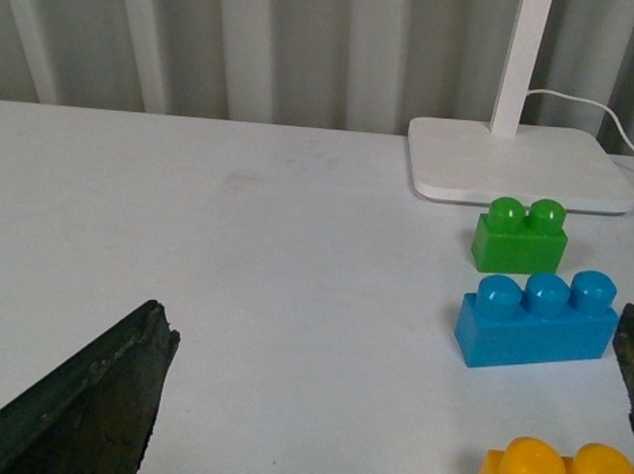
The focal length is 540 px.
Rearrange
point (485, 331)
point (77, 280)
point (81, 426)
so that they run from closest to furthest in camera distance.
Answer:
point (81, 426), point (485, 331), point (77, 280)

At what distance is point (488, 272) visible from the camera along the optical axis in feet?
1.401

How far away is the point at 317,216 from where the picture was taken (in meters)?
0.491

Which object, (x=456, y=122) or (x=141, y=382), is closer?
(x=141, y=382)

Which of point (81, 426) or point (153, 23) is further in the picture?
point (153, 23)

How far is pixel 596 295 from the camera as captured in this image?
327mm

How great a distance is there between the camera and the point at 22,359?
34.8 centimetres

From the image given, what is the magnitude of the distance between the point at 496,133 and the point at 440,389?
0.364 m

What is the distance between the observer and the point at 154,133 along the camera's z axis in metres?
0.626

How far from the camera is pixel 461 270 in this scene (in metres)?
0.431

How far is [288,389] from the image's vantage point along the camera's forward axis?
332mm

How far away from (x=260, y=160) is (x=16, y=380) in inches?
12.71

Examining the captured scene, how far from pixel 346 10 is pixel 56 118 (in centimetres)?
37.1

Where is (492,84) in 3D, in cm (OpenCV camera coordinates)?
(21.3, -18.5, 63.9)

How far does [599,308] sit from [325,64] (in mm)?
466

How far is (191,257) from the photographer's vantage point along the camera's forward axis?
0.438 metres

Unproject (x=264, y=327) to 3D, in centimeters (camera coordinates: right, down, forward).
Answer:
(-3.6, 6.2, 37.5)

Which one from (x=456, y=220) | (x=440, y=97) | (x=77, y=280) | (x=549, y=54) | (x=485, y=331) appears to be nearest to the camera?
(x=485, y=331)

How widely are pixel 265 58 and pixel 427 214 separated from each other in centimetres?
29.5

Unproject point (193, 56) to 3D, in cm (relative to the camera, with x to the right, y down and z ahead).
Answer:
(-15.8, -23.3, 69.3)

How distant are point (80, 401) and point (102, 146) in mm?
574

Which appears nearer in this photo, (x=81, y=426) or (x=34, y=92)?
(x=81, y=426)

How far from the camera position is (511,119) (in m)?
0.587
